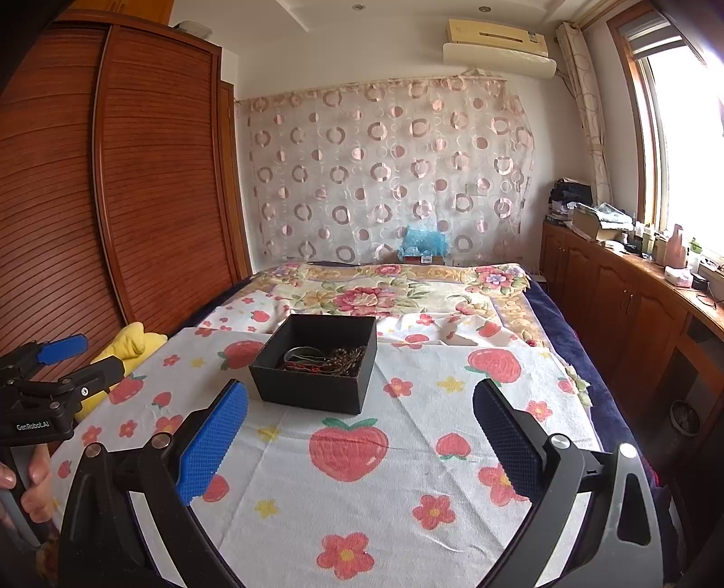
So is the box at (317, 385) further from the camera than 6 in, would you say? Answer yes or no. yes
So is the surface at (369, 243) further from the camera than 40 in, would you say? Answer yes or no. yes
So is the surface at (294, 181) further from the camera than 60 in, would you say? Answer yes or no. yes
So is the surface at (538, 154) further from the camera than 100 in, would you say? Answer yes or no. no
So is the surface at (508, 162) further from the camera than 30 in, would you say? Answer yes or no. yes
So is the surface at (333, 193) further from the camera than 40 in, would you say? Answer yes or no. yes
